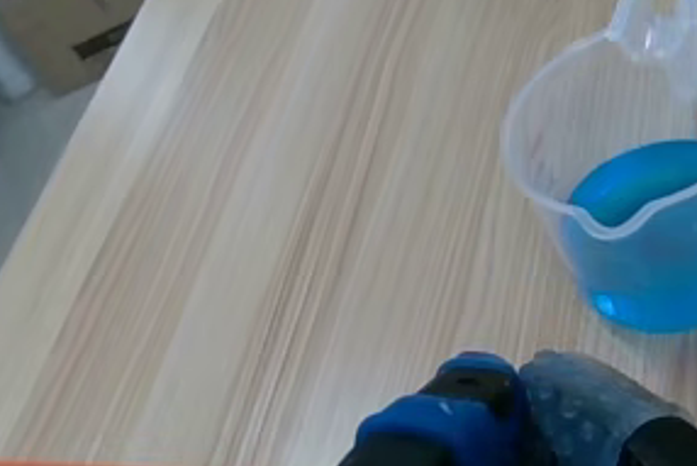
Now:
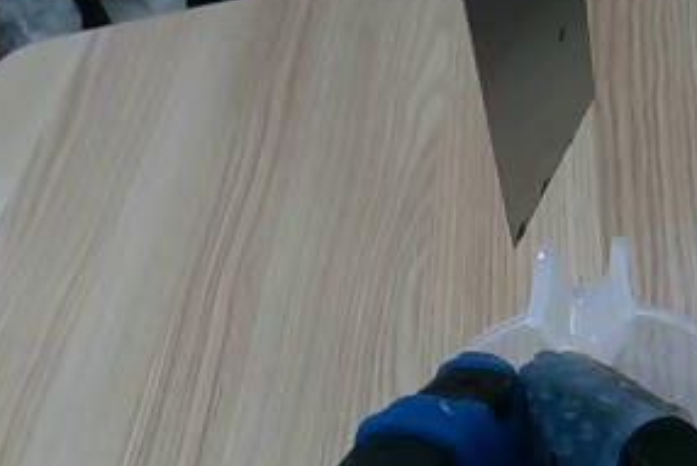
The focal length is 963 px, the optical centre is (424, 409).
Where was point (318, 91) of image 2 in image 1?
out of view
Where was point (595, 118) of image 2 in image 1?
out of view
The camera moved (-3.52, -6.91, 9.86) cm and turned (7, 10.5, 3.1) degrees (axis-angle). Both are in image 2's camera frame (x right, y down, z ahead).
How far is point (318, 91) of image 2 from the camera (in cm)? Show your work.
Same point in image 1: out of view, so can't triangulate
Depth: about 53.4 cm
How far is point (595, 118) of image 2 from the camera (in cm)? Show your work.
Same point in image 1: out of view, so can't triangulate
Depth: about 45.8 cm
